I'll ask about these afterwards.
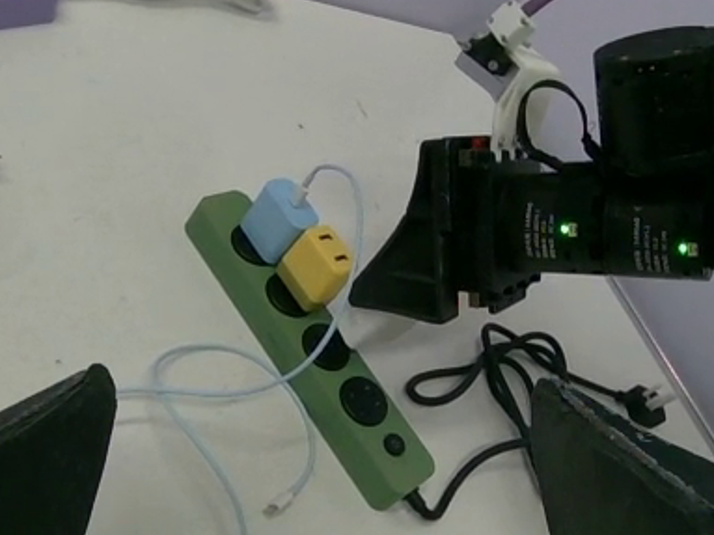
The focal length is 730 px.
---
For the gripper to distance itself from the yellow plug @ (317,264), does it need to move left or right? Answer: right
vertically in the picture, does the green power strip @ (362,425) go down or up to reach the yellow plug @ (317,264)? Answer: up
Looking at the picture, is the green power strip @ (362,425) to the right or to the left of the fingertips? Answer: right
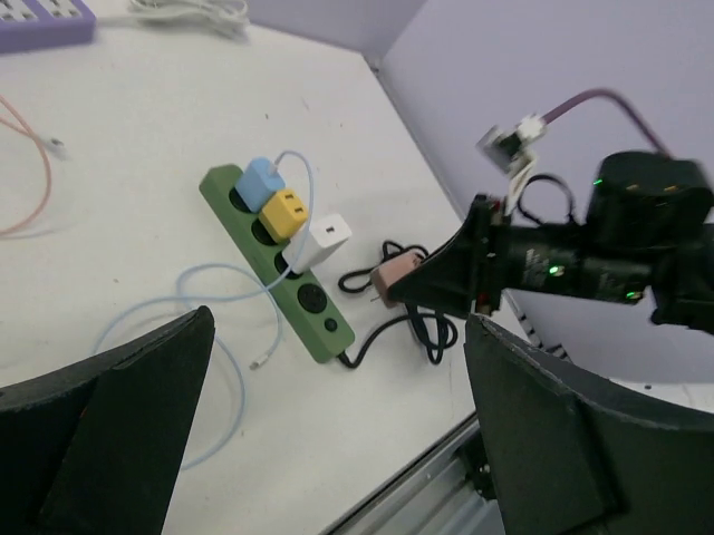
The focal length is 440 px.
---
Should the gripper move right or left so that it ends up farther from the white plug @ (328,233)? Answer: right
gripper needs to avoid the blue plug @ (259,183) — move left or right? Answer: right
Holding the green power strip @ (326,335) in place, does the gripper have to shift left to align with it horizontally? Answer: yes
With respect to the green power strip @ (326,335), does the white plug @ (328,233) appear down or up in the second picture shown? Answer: up
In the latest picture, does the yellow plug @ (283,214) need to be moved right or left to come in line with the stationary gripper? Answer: right
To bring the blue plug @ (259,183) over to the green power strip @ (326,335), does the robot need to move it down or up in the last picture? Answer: down
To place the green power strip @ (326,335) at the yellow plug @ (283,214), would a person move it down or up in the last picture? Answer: up
